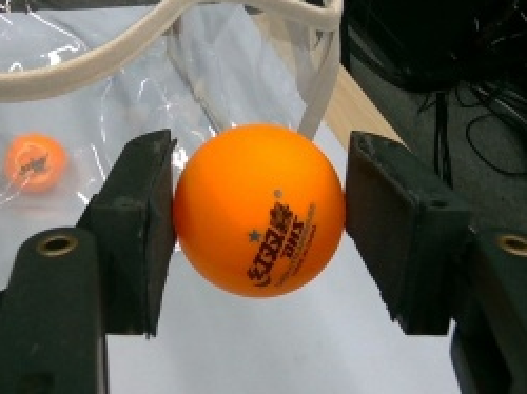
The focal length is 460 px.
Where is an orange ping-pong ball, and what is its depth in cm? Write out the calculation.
Location: (34, 163)
Opposite edges: (5, 162), (66, 162)
Size in pixels = 66 - 5 = 61 px
Physical size ≈ 3.9 cm
Depth = focal length * physical size / size in pixels = 460 * 3.9 / 61 = 29.4 cm
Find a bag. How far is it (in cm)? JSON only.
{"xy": [87, 17], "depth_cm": 46.0}
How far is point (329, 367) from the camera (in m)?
0.303
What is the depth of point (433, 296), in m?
0.073
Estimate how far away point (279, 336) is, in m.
0.308
